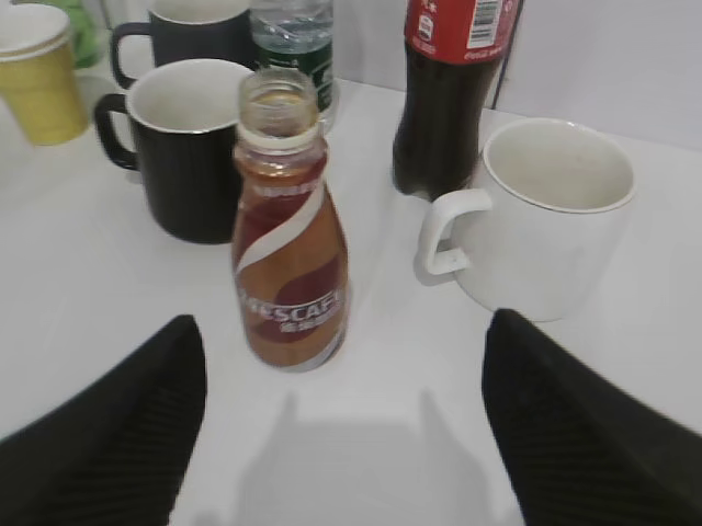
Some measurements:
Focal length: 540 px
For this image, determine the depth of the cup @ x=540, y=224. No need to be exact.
27 centimetres.
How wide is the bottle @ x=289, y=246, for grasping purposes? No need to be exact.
4 centimetres.
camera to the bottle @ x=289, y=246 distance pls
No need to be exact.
22 centimetres.
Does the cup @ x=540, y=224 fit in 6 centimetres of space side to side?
No.
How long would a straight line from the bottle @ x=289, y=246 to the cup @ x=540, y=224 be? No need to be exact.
13 centimetres.
